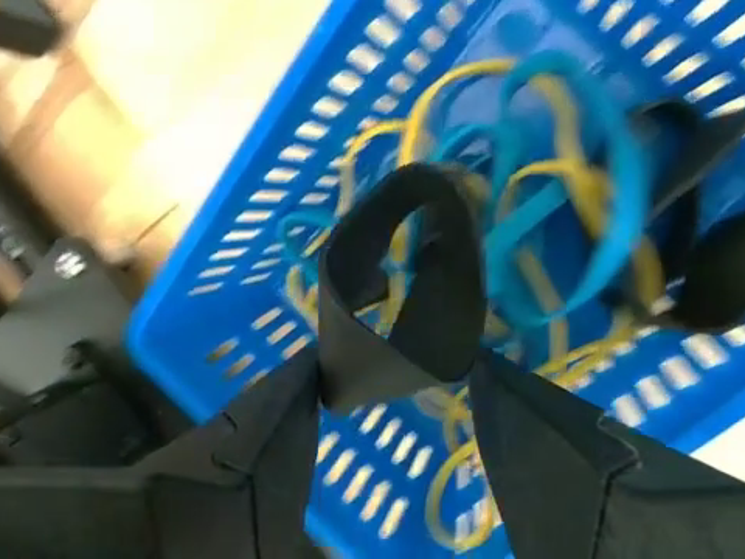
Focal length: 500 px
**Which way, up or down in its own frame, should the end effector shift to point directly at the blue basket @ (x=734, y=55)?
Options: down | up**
up

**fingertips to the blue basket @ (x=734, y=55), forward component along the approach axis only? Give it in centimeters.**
1.5 centimeters

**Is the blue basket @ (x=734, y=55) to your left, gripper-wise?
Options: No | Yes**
No

